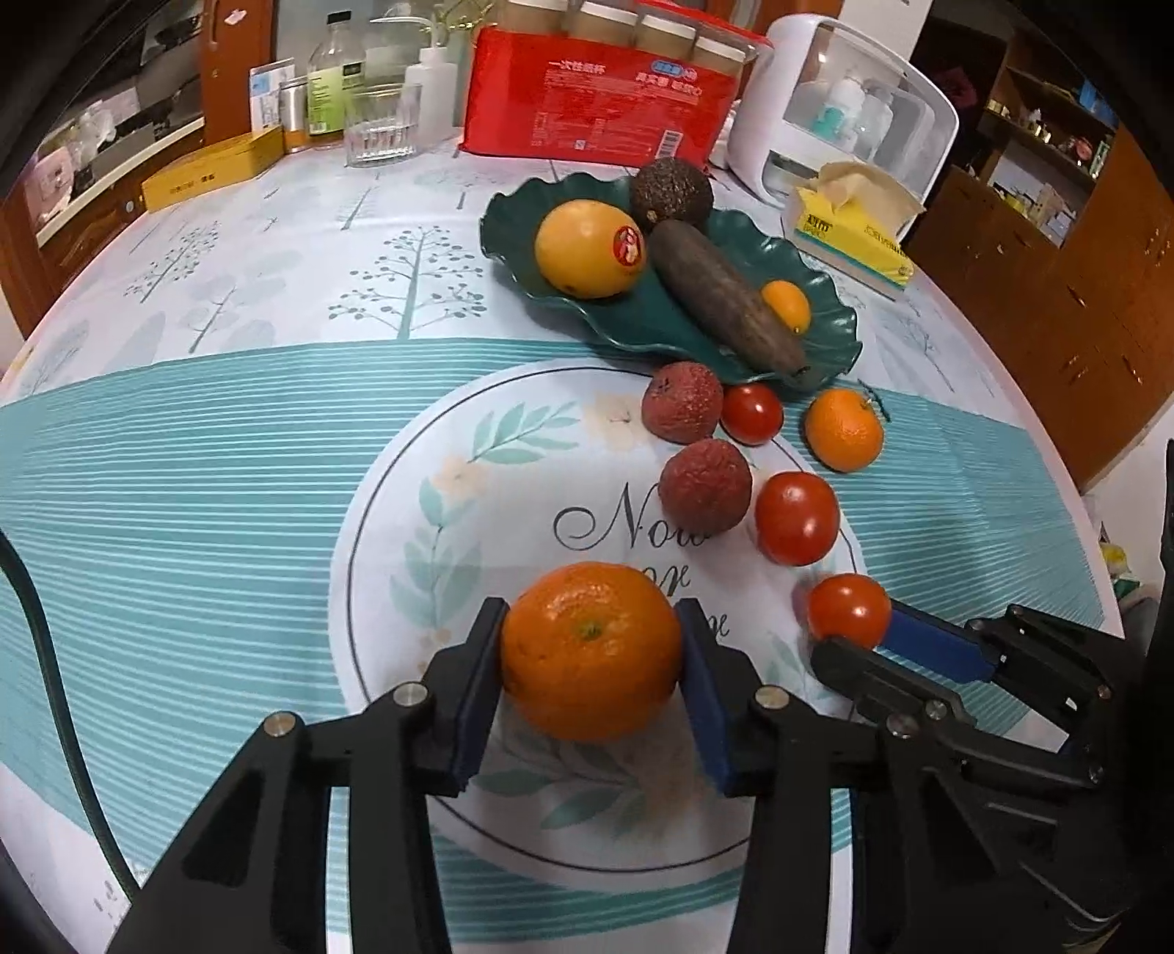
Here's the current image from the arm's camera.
the large orange at 593,637 grip opening - 4.2 centimetres
the white patterned plate at 532,472–the dark green plate at 642,319 distance - 11.0 centimetres
